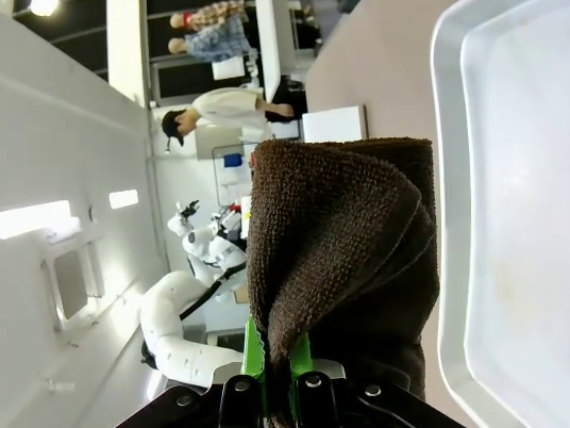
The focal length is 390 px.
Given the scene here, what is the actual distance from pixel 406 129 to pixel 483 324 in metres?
0.258

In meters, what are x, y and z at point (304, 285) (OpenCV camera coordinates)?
(0.007, 0.023, 0.125)

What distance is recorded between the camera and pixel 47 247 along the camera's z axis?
246.6 centimetres

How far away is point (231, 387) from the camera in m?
0.101

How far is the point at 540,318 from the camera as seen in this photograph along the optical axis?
24.4 cm

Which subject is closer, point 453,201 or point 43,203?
point 453,201

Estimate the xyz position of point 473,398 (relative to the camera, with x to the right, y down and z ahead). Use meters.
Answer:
(0.181, 0.172, 0.309)

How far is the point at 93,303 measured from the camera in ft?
9.940

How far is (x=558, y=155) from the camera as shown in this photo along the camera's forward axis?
216mm

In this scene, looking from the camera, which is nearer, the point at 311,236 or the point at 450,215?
the point at 311,236

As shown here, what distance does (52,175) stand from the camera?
2.684 meters

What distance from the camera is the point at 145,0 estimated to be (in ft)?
15.099

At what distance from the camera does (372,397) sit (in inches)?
3.72

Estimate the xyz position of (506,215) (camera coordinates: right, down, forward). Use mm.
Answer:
(183, 0, 284)

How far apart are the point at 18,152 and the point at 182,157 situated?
9.741 feet

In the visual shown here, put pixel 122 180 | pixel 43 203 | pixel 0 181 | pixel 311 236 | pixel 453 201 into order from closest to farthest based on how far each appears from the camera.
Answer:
pixel 311 236 < pixel 453 201 < pixel 0 181 < pixel 43 203 < pixel 122 180

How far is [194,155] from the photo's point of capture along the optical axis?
5.138 meters

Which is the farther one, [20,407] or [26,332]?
[26,332]

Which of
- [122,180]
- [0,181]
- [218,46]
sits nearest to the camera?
[0,181]

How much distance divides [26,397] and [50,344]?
1.632 ft

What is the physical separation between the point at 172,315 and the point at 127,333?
309.1 cm

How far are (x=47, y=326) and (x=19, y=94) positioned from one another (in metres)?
1.676

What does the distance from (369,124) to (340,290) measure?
1.729 feet
